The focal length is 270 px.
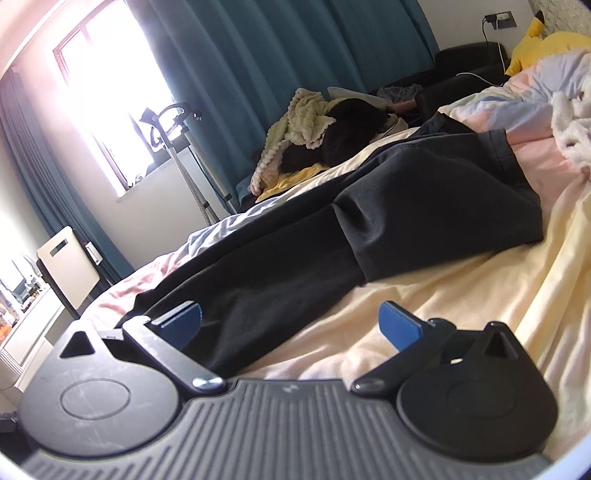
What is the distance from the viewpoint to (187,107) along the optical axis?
1070 mm

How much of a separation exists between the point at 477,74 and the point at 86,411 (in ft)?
4.323

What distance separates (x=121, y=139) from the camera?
1.540 m

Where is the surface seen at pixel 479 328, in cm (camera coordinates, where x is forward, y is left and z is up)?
(17.1, -15.0, -7.1)

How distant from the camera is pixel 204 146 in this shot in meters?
1.349

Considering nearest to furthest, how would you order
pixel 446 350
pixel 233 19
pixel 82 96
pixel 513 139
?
pixel 446 350
pixel 513 139
pixel 233 19
pixel 82 96

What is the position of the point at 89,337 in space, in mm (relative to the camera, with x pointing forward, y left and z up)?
(64, 61, -30)

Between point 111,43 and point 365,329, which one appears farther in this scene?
point 111,43

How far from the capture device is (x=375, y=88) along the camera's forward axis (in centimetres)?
142.0

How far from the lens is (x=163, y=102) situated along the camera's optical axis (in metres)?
1.444

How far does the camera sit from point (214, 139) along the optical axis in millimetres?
1416

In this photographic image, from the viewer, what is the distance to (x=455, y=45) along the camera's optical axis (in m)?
1.133

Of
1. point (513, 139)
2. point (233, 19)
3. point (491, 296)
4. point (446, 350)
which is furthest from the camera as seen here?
point (233, 19)

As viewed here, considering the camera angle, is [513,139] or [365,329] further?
[513,139]

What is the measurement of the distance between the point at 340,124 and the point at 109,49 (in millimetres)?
1615

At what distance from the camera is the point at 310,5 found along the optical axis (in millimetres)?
1151

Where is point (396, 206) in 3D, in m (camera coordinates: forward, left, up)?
(0.263, -0.109, 0.032)

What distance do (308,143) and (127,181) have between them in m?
1.300

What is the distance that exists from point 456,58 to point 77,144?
246.0cm

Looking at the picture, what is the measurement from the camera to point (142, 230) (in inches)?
67.45

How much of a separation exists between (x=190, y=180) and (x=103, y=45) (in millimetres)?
1269

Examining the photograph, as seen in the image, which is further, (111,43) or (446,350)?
(111,43)

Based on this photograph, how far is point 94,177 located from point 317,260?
187.3 cm
